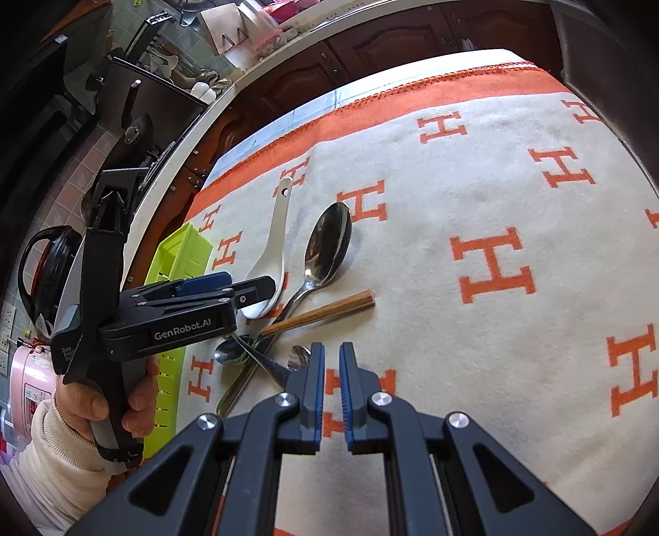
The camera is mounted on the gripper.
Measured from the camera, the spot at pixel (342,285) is 0.175 metres away.
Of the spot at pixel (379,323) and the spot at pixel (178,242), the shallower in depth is the spot at pixel (379,323).
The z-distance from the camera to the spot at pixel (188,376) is 0.233 metres.
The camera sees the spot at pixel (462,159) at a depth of 0.162 metres.
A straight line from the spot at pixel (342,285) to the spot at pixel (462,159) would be 0.139 metres long.
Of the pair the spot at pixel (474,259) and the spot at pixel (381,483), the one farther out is the spot at pixel (474,259).
